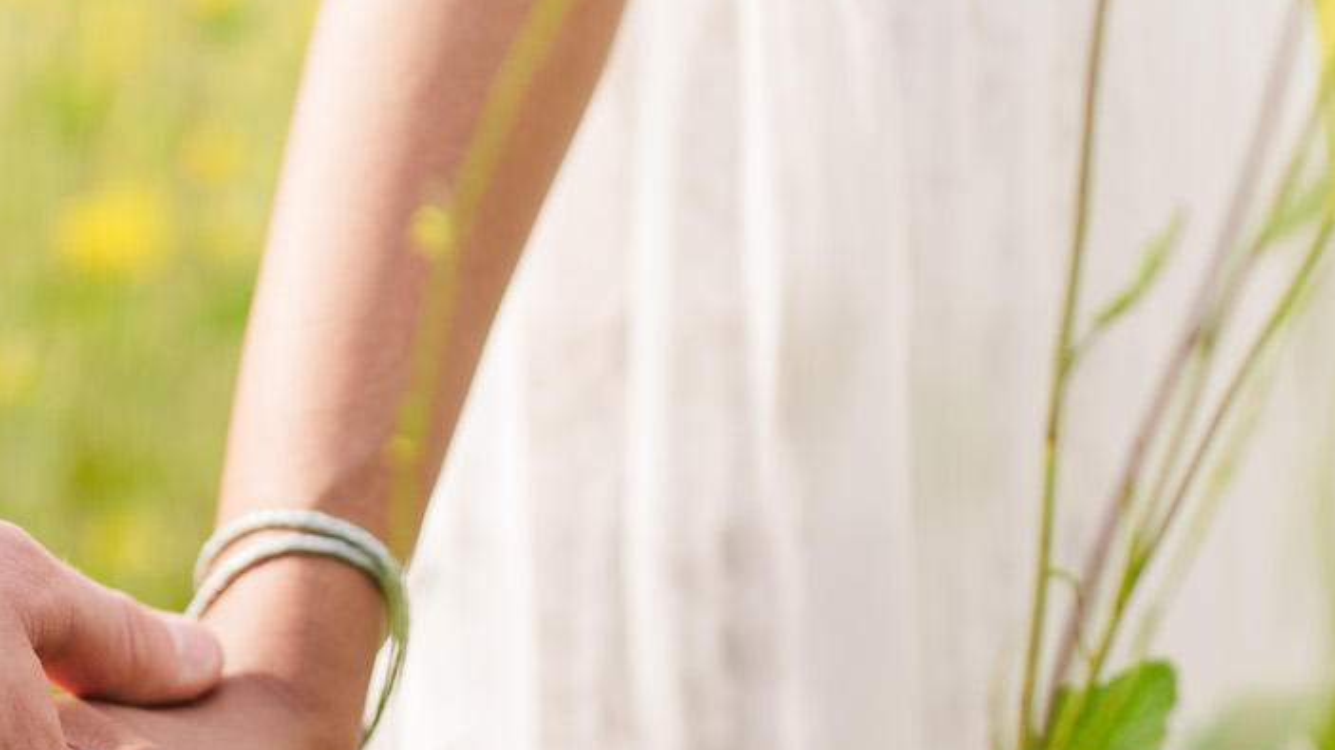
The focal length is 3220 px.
Question: what depth is the stacked bracelet at (x=316, y=545) at
Answer: approximately 75 cm

